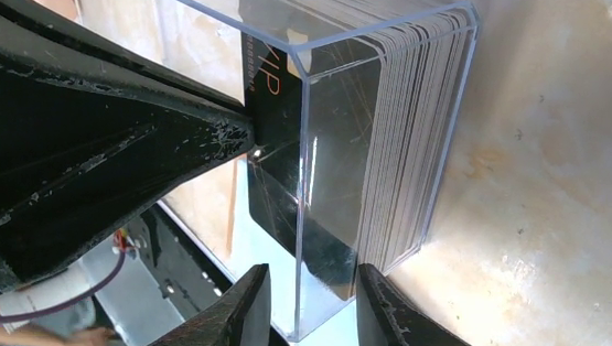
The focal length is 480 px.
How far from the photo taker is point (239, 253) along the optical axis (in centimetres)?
31.6

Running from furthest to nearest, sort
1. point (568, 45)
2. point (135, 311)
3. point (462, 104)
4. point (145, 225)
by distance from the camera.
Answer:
point (135, 311), point (145, 225), point (462, 104), point (568, 45)

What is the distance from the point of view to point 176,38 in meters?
0.27

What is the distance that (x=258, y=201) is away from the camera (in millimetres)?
173

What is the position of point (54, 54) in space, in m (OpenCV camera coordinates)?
(-0.055, -0.026, 0.107)

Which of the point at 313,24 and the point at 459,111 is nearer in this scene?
the point at 313,24

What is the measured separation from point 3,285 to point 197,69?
0.16 meters

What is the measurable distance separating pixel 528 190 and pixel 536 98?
0.03 metres

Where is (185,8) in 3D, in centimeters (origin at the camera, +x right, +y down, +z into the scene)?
(-6.0, -8.2, 24.8)

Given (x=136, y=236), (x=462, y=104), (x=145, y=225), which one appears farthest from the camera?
(x=136, y=236)

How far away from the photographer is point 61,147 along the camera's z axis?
0.393 feet

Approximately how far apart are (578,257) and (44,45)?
0.471 feet

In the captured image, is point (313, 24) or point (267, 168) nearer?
point (313, 24)

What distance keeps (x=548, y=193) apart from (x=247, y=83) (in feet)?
0.31

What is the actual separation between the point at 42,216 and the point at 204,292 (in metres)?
0.29

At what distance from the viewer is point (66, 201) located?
0.13 meters

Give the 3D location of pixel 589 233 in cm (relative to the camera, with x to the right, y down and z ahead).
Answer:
(7.6, 1.6, 12.3)

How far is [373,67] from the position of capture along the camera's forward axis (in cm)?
10.8

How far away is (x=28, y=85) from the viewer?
106 mm

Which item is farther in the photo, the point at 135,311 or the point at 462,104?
the point at 135,311

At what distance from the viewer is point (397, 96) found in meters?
0.12

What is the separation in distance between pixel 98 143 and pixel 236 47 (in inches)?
4.45

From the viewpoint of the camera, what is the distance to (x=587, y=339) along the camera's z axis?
0.14 metres
